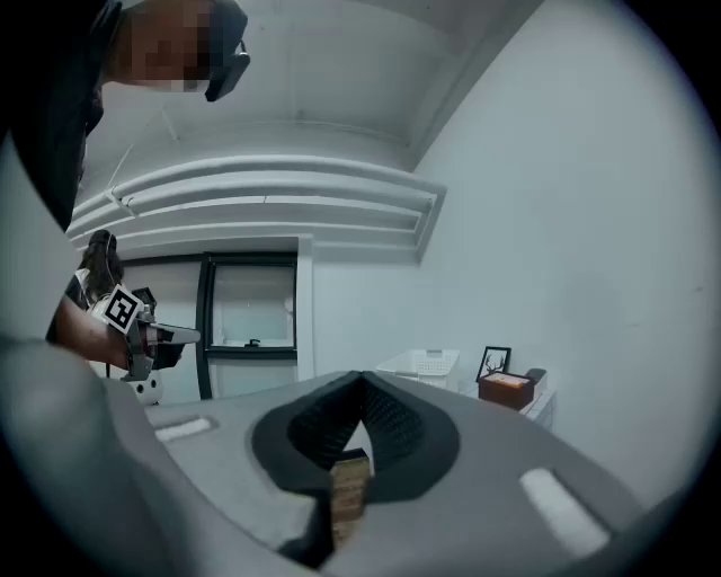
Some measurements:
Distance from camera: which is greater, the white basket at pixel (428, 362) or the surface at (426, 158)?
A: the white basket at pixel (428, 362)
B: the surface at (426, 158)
B
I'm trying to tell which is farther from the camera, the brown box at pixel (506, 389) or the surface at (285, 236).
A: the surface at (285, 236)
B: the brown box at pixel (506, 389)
A
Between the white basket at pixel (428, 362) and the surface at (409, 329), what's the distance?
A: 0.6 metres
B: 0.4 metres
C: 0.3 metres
A
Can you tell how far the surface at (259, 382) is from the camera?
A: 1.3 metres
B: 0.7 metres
A
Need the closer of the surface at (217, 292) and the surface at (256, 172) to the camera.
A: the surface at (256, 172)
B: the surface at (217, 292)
A
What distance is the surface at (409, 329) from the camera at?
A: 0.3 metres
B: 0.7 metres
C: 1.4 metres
C
